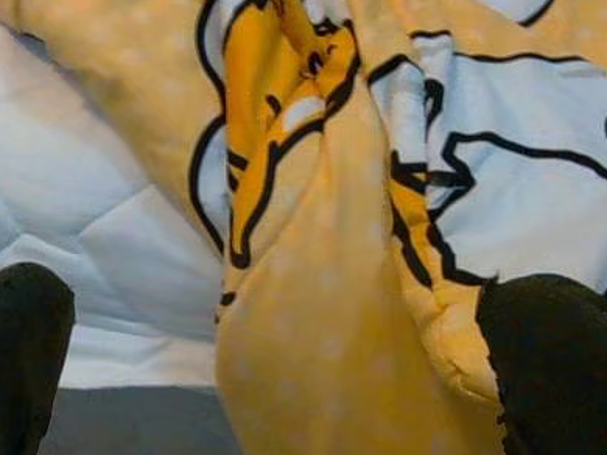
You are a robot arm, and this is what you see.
In this image, the depth of the spot at [340, 30] is roughly 34.9 cm.
The range from the camera to the spot at [279, 413] is 30.8 cm.
Measured from the camera, the closer of the spot at [126, 438] and the spot at [254, 102] is the spot at [254, 102].
Along the camera's viewing axis, the spot at [528, 116] is 31.9 cm out.
